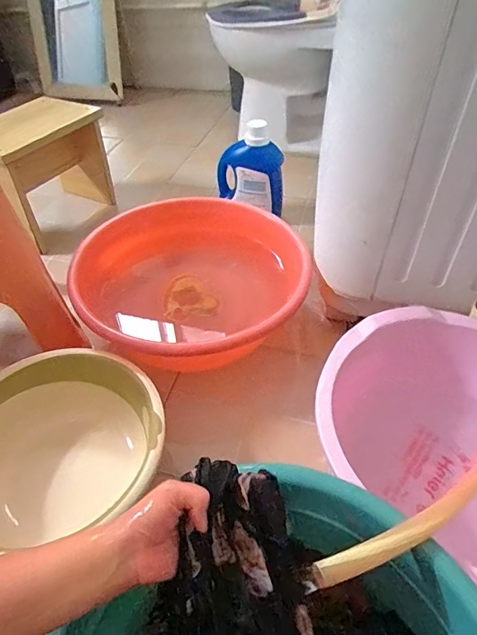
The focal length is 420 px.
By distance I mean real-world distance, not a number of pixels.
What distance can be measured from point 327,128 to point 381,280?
0.300 m

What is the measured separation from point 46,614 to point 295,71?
4.719ft

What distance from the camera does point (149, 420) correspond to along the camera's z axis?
622mm

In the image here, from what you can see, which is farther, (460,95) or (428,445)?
(428,445)

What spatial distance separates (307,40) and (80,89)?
107.5cm

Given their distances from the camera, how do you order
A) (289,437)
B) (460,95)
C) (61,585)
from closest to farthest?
(61,585)
(460,95)
(289,437)

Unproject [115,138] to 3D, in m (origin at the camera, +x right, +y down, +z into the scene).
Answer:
(-0.464, -0.679, 1.564)

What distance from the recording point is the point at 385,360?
26.58 inches

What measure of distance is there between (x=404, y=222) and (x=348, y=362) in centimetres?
23.5

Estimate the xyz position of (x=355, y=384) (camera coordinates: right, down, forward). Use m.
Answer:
(0.179, 0.102, 0.659)

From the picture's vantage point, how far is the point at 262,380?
82.1 cm

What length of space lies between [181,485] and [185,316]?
19.10 inches

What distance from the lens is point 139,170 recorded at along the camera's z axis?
1.462 m

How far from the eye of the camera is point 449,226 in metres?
0.650

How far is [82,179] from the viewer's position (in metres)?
1.212

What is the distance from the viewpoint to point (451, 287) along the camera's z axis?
72.0cm

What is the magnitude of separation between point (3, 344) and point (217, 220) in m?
0.532

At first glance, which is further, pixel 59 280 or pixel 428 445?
pixel 59 280

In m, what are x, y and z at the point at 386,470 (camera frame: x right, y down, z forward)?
(0.223, 0.230, 0.653)

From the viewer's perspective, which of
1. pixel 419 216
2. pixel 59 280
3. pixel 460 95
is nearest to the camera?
pixel 460 95

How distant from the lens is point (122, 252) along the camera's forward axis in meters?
0.916

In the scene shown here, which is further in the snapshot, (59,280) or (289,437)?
(59,280)

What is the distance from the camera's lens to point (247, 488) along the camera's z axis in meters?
0.399
